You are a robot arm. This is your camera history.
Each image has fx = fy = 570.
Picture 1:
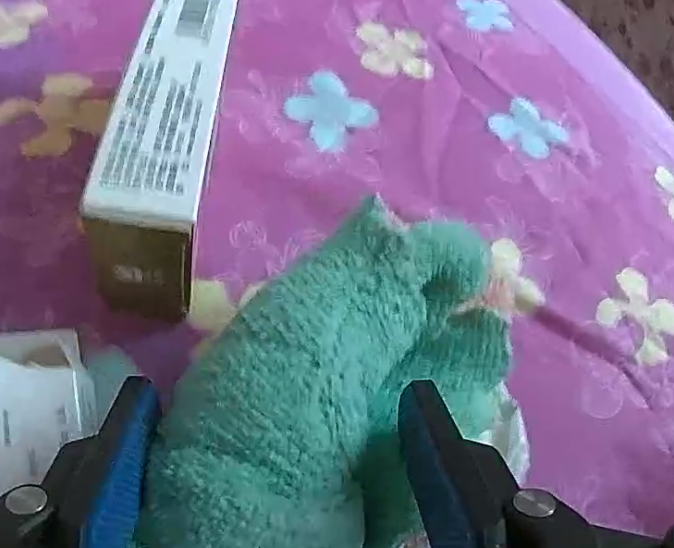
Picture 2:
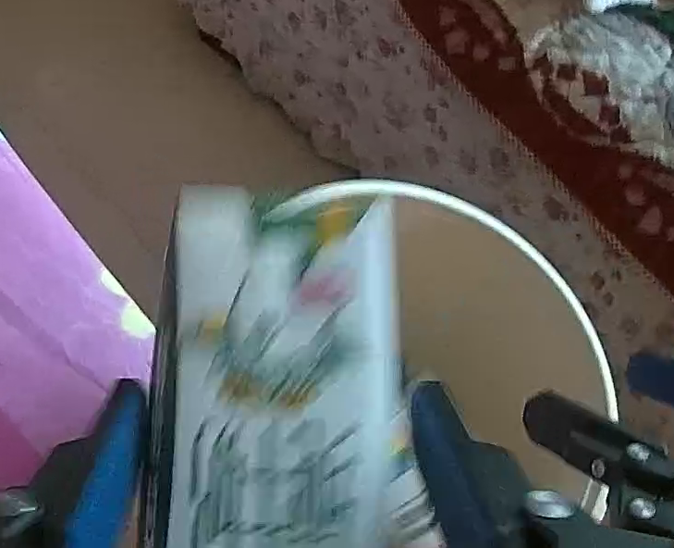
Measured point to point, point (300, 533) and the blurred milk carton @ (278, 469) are 1.3 centimeters apart.
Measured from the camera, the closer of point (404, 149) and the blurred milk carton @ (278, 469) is the blurred milk carton @ (278, 469).
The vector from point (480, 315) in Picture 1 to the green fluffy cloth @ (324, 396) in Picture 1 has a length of 4.7 centimeters.
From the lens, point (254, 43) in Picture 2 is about 82.6 centimeters away.
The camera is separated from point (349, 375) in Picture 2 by 11.0 centimeters.
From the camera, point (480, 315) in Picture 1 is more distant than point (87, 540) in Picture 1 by 6.5 centimeters.
